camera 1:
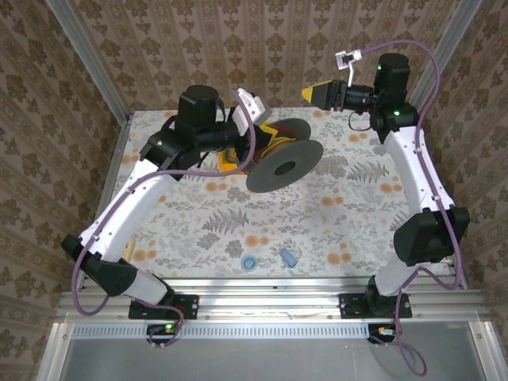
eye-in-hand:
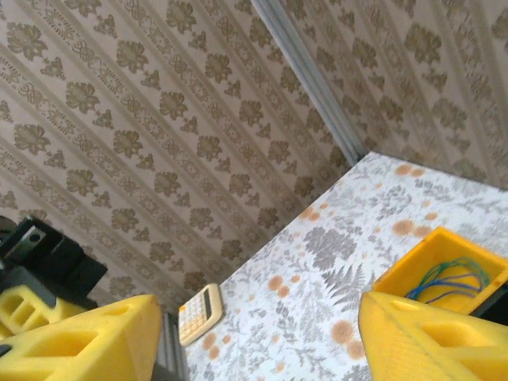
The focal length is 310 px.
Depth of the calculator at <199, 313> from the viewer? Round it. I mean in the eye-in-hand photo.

77 centimetres.

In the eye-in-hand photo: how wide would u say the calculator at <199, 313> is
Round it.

14 centimetres.

